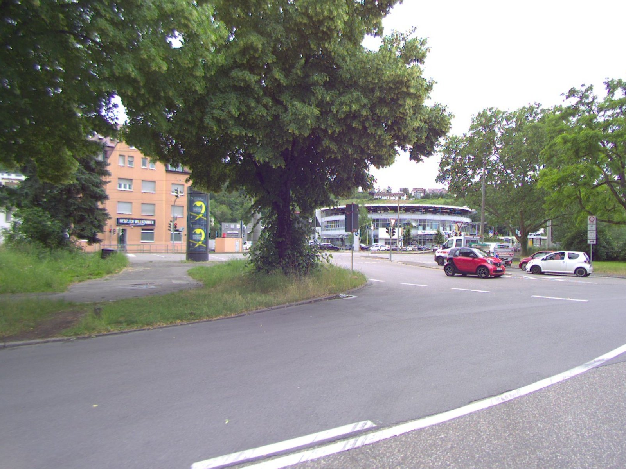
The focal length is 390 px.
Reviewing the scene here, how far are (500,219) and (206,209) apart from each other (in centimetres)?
3540

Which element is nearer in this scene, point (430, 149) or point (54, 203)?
point (430, 149)

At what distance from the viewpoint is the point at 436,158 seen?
51.5 metres

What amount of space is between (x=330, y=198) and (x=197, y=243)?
12.4m

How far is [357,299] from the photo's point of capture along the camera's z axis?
10330 mm

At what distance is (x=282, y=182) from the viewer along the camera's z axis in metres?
13.8

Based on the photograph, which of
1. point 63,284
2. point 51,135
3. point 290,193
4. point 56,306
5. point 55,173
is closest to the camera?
point 56,306

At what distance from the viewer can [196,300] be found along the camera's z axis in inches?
395

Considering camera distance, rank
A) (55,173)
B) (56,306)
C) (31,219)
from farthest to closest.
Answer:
(31,219) > (55,173) > (56,306)

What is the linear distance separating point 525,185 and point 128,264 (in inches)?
1545

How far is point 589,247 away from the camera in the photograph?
143 ft

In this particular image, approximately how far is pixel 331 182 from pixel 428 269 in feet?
33.2

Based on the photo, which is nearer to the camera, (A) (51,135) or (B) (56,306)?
(B) (56,306)

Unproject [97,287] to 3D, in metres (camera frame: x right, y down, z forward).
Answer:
(-7.12, 1.69, 13.16)

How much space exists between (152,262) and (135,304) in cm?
1359

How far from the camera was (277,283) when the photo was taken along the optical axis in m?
11.7

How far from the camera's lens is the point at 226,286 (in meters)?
12.2

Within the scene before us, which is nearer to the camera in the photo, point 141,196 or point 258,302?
point 258,302

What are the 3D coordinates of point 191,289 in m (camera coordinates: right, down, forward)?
(-3.61, 1.58, 11.73)

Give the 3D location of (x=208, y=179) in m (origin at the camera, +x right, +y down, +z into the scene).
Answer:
(-3.82, -1.93, 14.45)

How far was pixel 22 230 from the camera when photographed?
20019 mm

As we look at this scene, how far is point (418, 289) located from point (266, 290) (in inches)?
204

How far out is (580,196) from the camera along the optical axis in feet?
105
